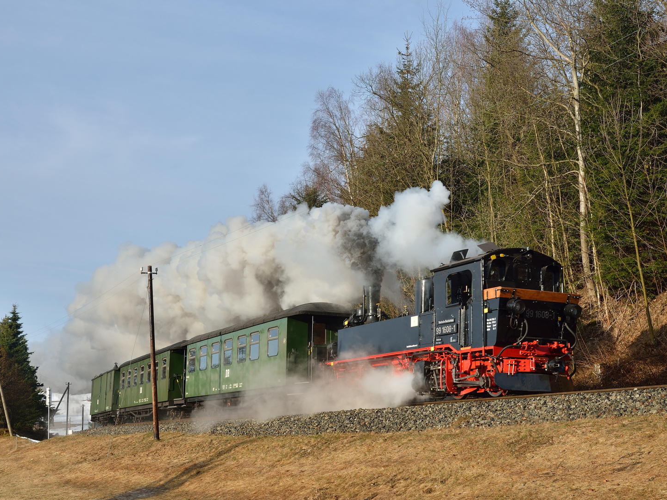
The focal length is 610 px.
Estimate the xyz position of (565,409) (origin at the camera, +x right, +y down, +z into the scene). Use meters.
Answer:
(3.85, 2.64, 10.15)

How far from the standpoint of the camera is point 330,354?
18.0 meters

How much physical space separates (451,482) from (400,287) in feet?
56.4

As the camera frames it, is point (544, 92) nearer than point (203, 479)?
No

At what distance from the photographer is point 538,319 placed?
1308 cm

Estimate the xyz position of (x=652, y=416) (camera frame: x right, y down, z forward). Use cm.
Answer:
(474, 247, 910)

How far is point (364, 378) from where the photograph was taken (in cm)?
1652

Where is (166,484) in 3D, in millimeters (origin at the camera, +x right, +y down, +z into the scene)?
(-4034, 5677, 14602)

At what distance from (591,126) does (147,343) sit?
1336 inches

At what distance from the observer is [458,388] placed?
1383cm

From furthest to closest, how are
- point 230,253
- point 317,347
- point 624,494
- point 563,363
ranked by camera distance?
1. point 230,253
2. point 317,347
3. point 563,363
4. point 624,494

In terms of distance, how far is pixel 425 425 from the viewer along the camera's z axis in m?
12.0

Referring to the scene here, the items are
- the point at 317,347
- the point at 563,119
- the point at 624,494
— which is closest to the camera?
the point at 624,494

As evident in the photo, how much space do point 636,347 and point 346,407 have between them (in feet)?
29.8

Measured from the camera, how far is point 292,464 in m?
12.6

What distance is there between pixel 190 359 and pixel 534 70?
18892mm

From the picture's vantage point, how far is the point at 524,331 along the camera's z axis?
12.8 meters

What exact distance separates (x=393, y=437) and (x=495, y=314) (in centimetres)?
328

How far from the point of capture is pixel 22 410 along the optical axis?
51466 mm

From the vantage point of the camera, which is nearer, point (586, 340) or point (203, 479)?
point (203, 479)

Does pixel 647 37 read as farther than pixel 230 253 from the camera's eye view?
No

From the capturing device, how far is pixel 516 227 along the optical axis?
24.5 m

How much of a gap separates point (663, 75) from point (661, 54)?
79cm
